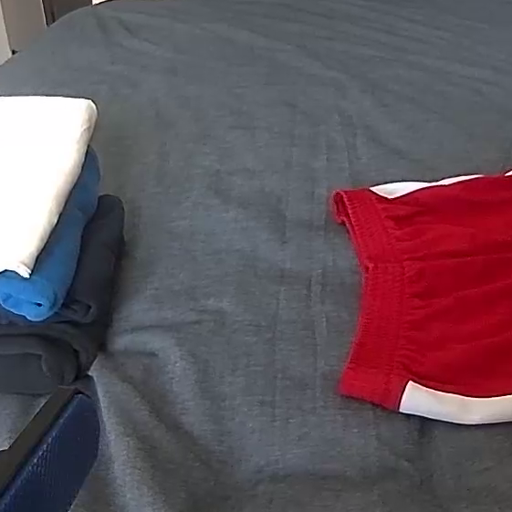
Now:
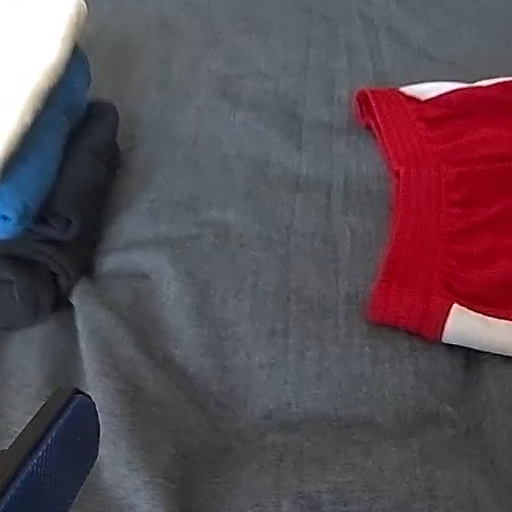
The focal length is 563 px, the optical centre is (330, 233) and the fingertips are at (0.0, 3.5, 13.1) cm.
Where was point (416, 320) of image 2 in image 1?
[379, 394]
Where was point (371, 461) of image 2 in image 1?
[341, 503]
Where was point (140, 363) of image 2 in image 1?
[154, 427]
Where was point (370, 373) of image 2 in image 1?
[342, 436]
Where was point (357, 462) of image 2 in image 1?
[329, 504]
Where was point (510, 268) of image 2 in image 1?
[459, 350]
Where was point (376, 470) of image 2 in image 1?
[344, 510]
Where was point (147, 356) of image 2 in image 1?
[159, 421]
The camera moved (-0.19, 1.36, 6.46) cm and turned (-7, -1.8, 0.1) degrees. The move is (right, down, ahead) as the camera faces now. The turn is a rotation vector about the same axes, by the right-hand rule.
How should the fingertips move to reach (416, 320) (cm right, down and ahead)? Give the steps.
Match in image 1: (379, 394)
Lens distortion: small
Without the rotation = (379, 394) rotated by (7, 1.8, -0.1) degrees = (396, 322)
Parallax in x = 396 - 416 = -20 px
Pixels from centre = 396 - 330 = 66 px
Depth = (focal length * move right - pixels from centre * move ahead) / parallax = (563 * (-0.19) - 66 * 6.46) / (-20) = (-106.97 - 426.36) / (-20) = -533.33 / (-20) = 26.7 cm
Right of the camera = (x - centre x) * depth / focal length = (416 - 330) * 26.7 / 563 = 4.1 cm
Down from the camera = (y - centre y) * depth / focal length = (320 - 233) * 26.7 / 563 = 4.1 cm
Offset = (right, down, depth) - fingertips = (4.1, 4.1, 26.7) - (0.0, 3.5, 13.1) = (4.1, 0.6, 13.6) cm
If I closed now, would that point be between the fingertips? no
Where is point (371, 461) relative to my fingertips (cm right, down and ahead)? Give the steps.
Match in image 1: (341, 503)
Lens distortion: too large to triangulate
Estimated depth ~ 20.8 cm
Right of the camera ~ 1.6 cm
Down from the camera ~ 8.9 cm
Offset = (right, down, depth) - fingertips = (1.6, 8.9, 20.8) - (0.0, 3.5, 13.1) = (1.6, 5.4, 7.7) cm
If I closed now, would that point be between the fingertips? no
